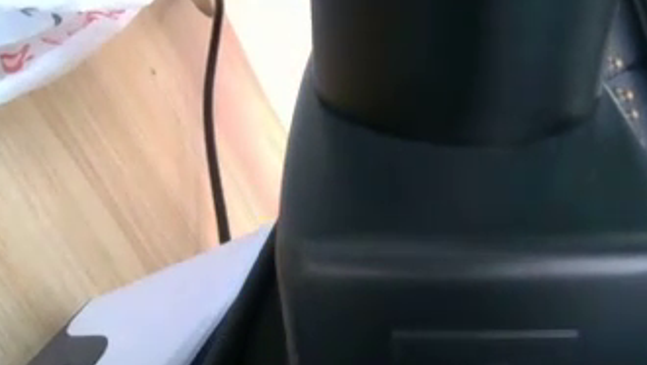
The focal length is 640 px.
Input: Say whether the surface at (616,167) is located less than 30 mm from the camera that shot this.
[a] Yes [b] No
Output: b
Input: Determine whether the surface at (104,24) is located at a distance greater than 100 mm from the camera.
[a] No [b] Yes
Output: b
Input: Which would the camera see as farther away: the surface at (216,165) or the surface at (540,163)?
[a] the surface at (540,163) [b] the surface at (216,165)
Output: b
Input: closer one? the surface at (18,328) / the surface at (504,116)
[a] the surface at (18,328) [b] the surface at (504,116)
Output: b
Input: What depth does the camera see the surface at (547,283) at?
[a] 54 mm [b] 27 mm
Output: a
